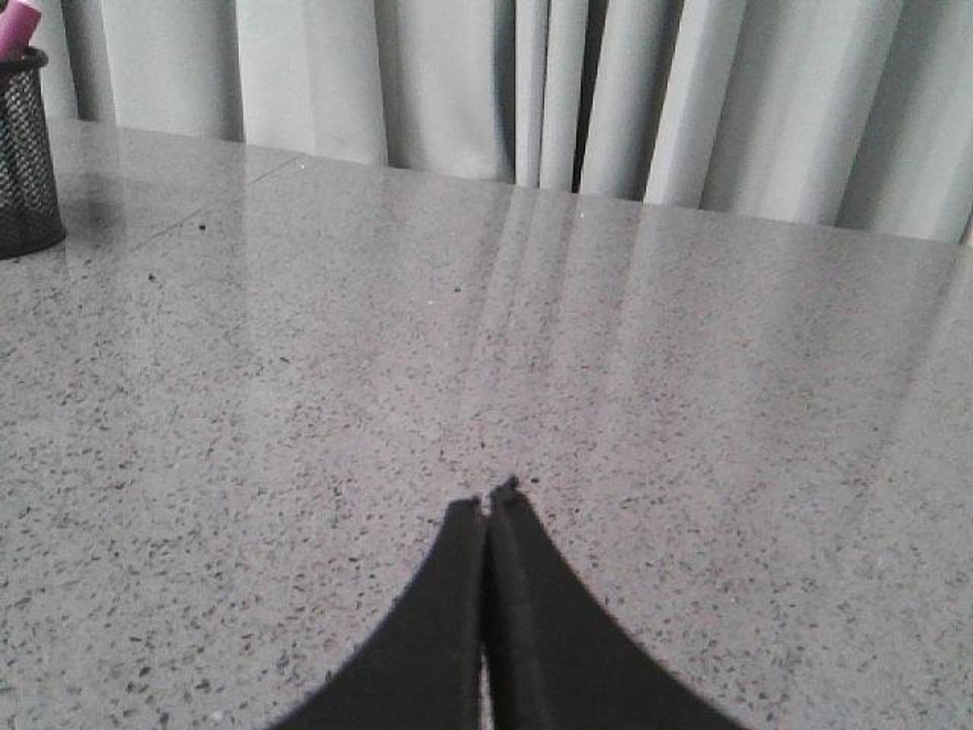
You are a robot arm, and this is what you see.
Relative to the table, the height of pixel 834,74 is 11.5 cm.
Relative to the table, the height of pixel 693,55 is 11.6 cm.
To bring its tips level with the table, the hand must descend 7.6 cm.
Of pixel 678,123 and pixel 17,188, pixel 678,123 is higher.
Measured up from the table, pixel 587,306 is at 0.0 cm.
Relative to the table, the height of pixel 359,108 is 4.2 cm.
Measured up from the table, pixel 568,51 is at 10.7 cm.
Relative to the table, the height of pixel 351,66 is 7.5 cm.
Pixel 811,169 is 4.1 cm above the table.
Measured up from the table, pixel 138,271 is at 0.0 cm.
